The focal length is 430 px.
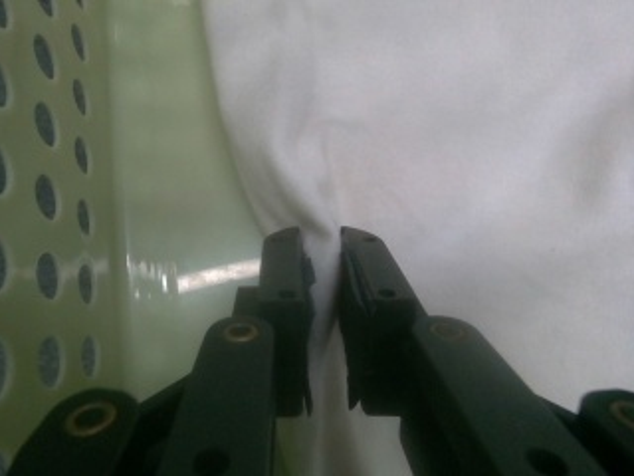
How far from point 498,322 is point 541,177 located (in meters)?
0.034

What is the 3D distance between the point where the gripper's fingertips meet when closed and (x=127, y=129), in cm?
6.6

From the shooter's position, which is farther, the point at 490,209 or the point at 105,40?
the point at 105,40

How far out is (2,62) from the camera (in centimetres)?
6.7

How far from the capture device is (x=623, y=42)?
0.107 metres

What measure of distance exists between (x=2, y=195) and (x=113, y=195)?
0.049 metres

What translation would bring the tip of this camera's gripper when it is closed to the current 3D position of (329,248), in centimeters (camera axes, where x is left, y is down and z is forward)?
(-0.4, -0.5, -1.9)

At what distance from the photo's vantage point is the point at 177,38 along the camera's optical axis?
126 mm

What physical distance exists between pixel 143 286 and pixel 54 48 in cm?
5.9

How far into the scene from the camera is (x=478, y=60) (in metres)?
0.105

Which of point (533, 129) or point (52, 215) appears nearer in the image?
point (52, 215)

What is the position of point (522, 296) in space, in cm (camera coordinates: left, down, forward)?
(-4.4, 1.3, 9.7)

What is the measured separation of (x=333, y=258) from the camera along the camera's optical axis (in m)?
0.094

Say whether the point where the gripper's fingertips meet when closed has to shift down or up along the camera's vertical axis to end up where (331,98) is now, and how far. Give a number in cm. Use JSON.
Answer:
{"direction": "up", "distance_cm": 4.0}

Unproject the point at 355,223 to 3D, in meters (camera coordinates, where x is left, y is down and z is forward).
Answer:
(-0.008, -0.003, 0.097)

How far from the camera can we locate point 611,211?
0.325ft

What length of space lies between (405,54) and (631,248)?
0.065m

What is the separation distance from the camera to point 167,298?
0.363 ft

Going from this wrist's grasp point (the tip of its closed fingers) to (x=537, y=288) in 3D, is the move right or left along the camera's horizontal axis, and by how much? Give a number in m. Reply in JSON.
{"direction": "right", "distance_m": 0.048}

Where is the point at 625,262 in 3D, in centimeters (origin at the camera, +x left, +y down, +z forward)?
(-6.6, 0.5, 9.8)

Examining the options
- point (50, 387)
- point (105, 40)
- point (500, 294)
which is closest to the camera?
point (50, 387)

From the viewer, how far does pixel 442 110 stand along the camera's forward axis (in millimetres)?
103

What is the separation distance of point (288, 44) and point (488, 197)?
5.8cm

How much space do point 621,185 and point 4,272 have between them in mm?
122

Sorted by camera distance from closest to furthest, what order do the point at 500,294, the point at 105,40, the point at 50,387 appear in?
the point at 50,387 < the point at 500,294 < the point at 105,40

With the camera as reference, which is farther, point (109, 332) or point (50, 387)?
point (109, 332)

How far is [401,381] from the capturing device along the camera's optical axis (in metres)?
0.075
